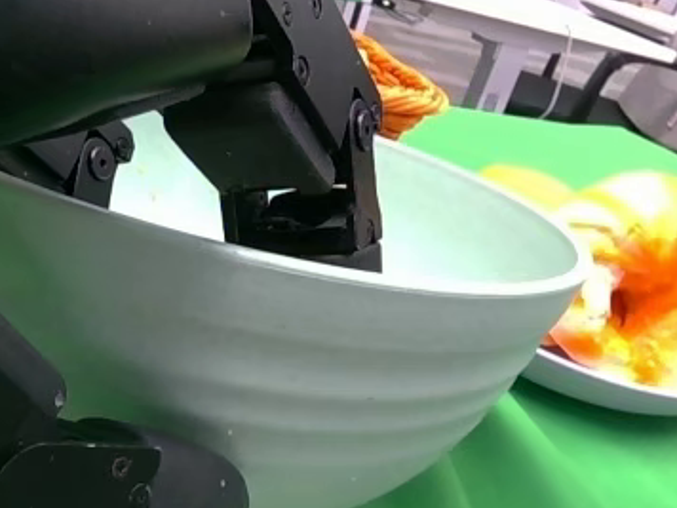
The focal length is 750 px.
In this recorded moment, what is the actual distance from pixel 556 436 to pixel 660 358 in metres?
0.077

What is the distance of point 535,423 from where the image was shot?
0.321 meters

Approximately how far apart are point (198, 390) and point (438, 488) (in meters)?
0.179

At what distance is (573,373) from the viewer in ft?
1.067

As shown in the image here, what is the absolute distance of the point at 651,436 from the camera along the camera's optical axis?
33.7 cm

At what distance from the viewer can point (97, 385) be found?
106mm

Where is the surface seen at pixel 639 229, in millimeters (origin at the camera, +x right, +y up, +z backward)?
(137, 11, -355)

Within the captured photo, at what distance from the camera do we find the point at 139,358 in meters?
0.102

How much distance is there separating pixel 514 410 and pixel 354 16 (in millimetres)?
906

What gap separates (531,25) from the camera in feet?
4.272

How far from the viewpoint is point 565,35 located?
133.9cm

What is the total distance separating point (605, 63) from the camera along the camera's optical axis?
70.81 inches

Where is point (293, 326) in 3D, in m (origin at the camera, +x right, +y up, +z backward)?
(-0.006, -0.010, -0.101)

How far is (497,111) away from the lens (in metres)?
1.418

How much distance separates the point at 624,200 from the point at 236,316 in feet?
0.991

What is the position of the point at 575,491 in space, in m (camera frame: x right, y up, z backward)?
(0.088, -0.089, -0.286)
